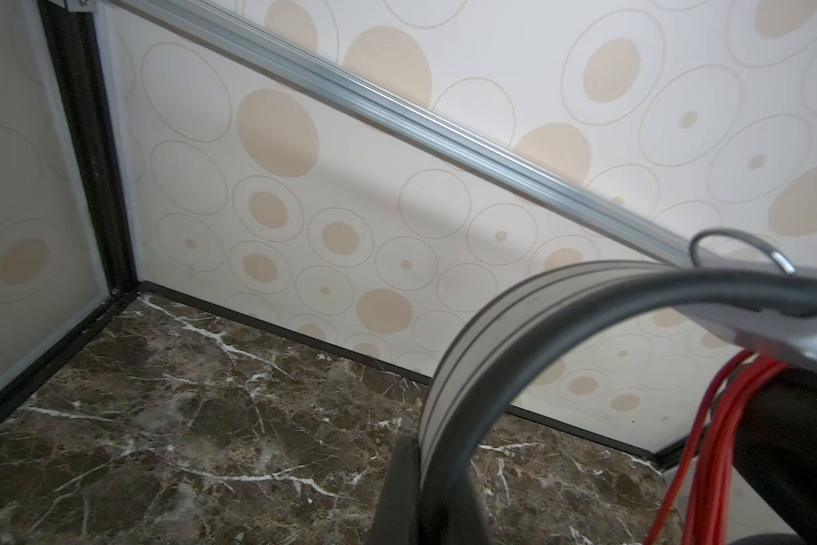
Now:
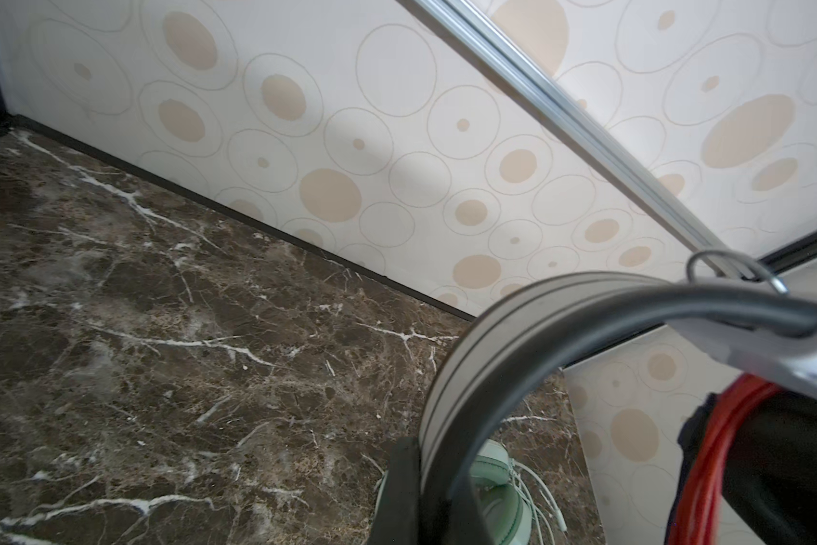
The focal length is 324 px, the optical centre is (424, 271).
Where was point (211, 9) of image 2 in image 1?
[283, 185]
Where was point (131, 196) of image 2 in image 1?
[219, 336]
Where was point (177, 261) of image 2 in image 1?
[252, 393]
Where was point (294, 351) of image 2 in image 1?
[356, 478]
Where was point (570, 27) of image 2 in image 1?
[590, 143]
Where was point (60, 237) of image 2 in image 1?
[163, 383]
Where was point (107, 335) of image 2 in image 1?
[192, 475]
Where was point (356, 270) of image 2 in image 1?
[413, 378]
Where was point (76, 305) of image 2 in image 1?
[170, 447]
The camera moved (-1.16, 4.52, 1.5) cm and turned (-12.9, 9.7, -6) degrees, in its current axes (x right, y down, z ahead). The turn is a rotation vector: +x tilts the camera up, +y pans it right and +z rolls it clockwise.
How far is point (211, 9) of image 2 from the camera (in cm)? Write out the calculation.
Same point in image 1: (283, 185)
Lens distortion: small, but non-square pixels can throw off triangulation
Depth by eye: about 36.9 cm
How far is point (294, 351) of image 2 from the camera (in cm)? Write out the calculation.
Same point in image 1: (356, 478)
Lens distortion: small, but non-square pixels can throw off triangulation
Depth by eye: about 48.5 cm
